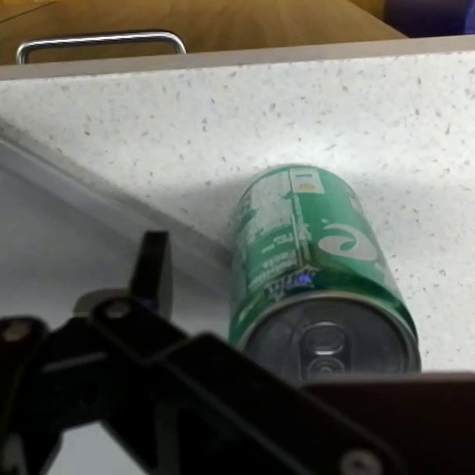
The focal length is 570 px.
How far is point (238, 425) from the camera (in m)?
0.077
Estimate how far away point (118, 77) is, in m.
0.239
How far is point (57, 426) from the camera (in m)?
0.108
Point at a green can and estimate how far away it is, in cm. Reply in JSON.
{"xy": [323, 324], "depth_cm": 16.1}
